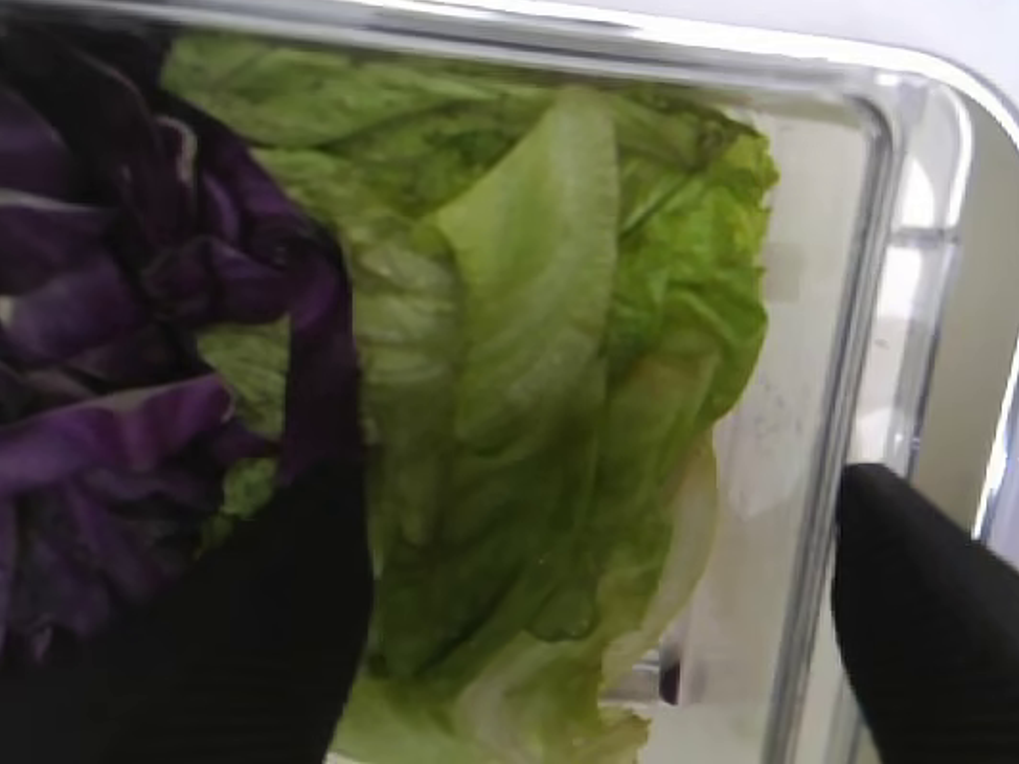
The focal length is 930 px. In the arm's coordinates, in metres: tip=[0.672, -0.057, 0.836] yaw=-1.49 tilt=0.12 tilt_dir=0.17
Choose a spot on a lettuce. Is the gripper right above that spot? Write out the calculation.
Lettuce: at (543, 422)
Spot straight below the gripper: (602, 457)
Offset right in the image ≈ -0.009 m
Offset up in the image ≈ 0.006 m
Image right, in the arm's axes = (cos(yaw), sin(yaw)) = (cos(-1.49), sin(-1.49)) = (0.081, -0.997)
Image up, in the arm's axes = (-sin(yaw), cos(yaw)) = (0.997, 0.081)
Move = offset right × image right + offset up × image up = -0.009 × (0.081, -0.997) + 0.006 × (0.997, 0.081) = (0.005, 0.009) m
Goal = tip + move = (0.672, -0.057) + (0.005, 0.009) = (0.677, -0.048) m
Length of the move = √(0.005² + 0.009²) = 0.010 m
Lined up (within 0.02 m)? 0.010 < 0.02, so yes
